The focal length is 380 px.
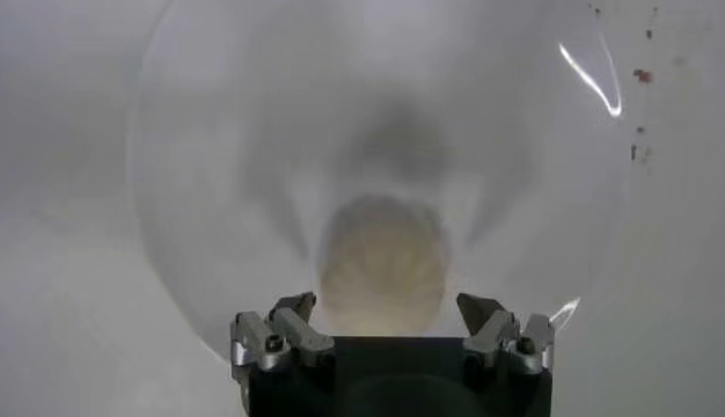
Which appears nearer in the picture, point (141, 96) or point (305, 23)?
point (141, 96)

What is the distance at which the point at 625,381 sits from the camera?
0.974ft

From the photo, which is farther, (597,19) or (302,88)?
(597,19)

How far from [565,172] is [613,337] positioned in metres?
0.140

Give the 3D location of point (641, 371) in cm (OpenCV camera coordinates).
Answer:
(22.4, 13.1, 29.8)

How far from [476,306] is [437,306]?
6.8 cm

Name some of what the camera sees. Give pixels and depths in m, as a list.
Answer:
- baozi [382, 265]: 0.260 m

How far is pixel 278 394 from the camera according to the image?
0.129 metres

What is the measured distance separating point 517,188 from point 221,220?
0.200m

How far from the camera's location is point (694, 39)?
0.273 m

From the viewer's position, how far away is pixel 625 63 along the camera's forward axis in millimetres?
270

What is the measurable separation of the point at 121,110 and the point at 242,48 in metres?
0.085

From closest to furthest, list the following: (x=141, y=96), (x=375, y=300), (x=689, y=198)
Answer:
(x=141, y=96) < (x=375, y=300) < (x=689, y=198)

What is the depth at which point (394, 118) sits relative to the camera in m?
0.252

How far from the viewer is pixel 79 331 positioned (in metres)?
0.244

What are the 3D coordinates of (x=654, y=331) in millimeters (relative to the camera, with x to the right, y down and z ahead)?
(233, 98, 295)

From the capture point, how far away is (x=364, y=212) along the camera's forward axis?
256 millimetres

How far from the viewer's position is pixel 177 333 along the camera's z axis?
25.1cm
